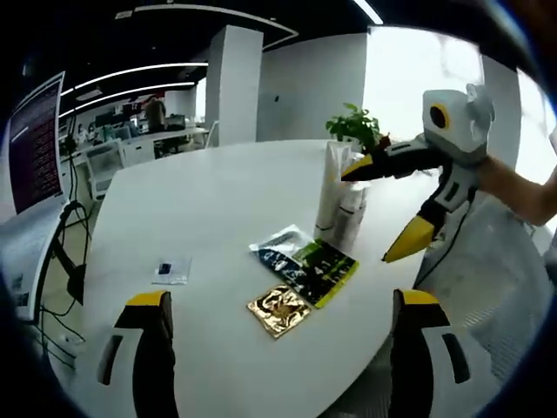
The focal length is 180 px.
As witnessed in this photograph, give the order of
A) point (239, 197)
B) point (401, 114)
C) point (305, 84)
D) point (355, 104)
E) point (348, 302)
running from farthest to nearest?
point (305, 84) > point (355, 104) > point (401, 114) > point (239, 197) > point (348, 302)

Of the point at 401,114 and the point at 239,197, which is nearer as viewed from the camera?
the point at 239,197

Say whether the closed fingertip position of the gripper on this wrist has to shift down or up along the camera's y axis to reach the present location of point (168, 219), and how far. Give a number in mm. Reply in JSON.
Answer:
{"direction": "up", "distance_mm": 26}

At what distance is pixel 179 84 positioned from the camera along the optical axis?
4.222m

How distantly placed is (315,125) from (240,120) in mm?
1229

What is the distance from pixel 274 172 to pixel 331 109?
7.904ft

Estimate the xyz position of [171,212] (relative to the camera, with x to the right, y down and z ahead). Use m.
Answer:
(-0.279, 0.007, 0.402)

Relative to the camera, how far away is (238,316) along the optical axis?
0.203 meters

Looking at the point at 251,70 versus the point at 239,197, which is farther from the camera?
the point at 251,70

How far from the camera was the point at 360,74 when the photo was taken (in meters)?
1.950

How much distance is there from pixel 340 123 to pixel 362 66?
190.4 centimetres

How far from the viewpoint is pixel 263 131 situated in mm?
3591

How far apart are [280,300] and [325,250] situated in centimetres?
13.2

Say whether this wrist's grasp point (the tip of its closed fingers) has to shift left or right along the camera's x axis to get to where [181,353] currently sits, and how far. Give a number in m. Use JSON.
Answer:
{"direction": "left", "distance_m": 0.115}

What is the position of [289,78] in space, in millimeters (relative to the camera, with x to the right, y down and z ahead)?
(124, -2374, 2749)

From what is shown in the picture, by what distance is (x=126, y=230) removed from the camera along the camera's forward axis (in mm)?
315

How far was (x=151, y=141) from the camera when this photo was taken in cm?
168.6

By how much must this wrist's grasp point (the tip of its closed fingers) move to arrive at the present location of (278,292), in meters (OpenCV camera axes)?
(-0.003, 0.066, 0.117)

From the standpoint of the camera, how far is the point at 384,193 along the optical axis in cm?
60.2

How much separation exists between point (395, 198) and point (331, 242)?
407 mm

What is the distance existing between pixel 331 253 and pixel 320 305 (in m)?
0.108

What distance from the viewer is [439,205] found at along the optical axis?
0.391ft

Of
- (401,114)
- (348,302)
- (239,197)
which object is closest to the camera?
(348,302)

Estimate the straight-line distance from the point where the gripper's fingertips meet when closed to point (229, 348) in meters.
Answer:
0.130

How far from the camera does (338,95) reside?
2321mm

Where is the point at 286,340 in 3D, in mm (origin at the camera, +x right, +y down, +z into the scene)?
(5, 155, 178)

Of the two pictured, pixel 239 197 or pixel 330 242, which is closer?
pixel 330 242
